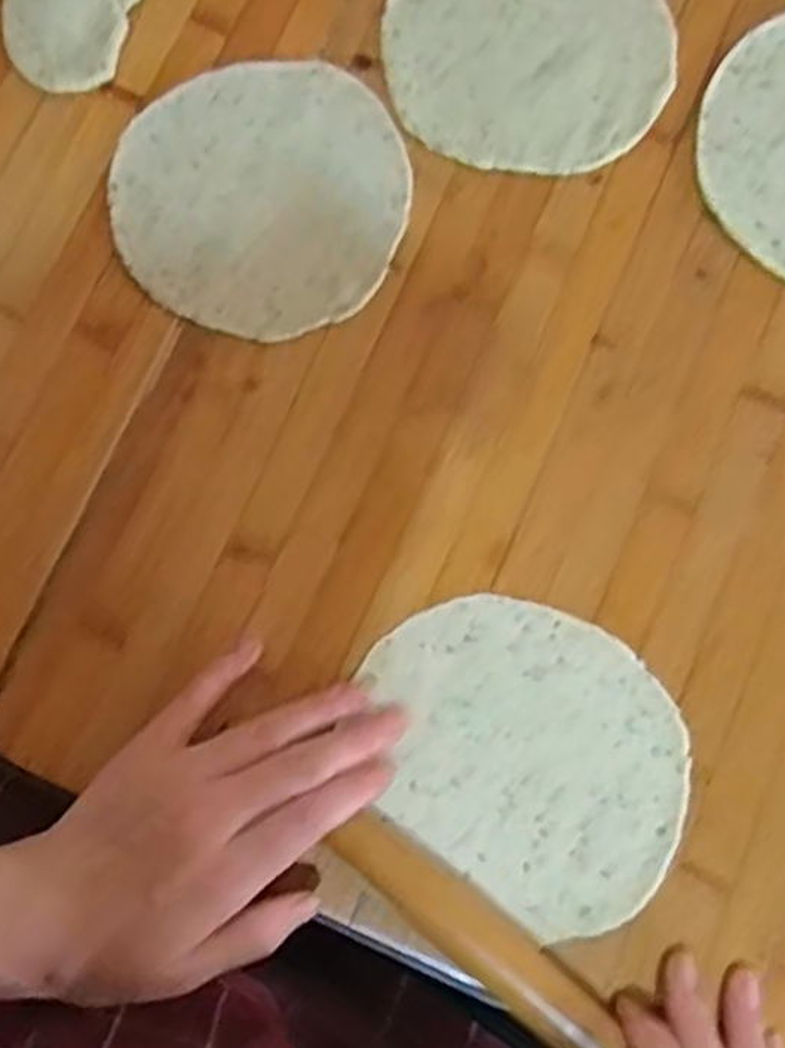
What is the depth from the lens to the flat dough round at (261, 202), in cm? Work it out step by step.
Edges: (105, 196), (414, 196)
Real size parallel to the image plane ~ 14.0 cm
Size in the image = 414 - 105 = 309 px
Focal length ~ 1010 px
Distance = focal length * real size / size in the image = 1010 * 14.0 / 309 = 45.8 cm
